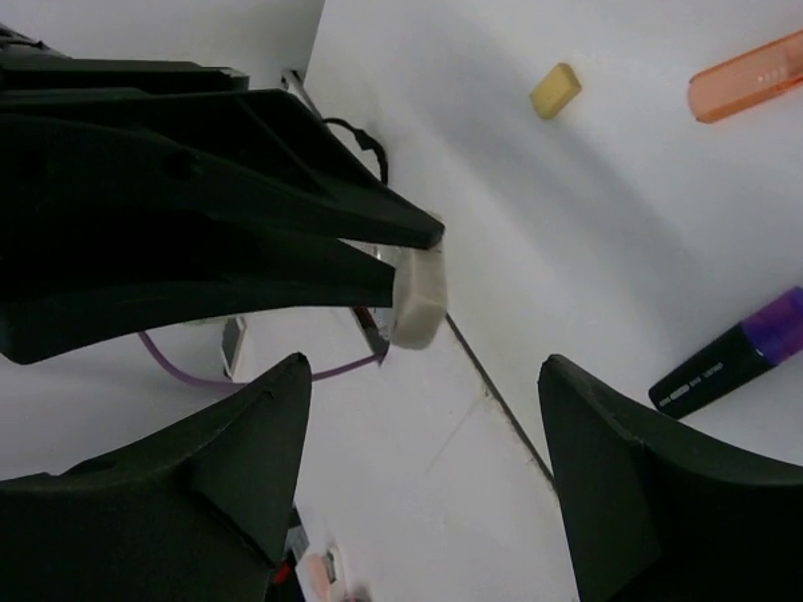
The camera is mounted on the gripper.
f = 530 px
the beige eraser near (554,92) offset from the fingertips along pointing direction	0.254 meters.
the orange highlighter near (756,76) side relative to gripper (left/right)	Right.
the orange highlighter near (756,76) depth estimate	0.258 meters.
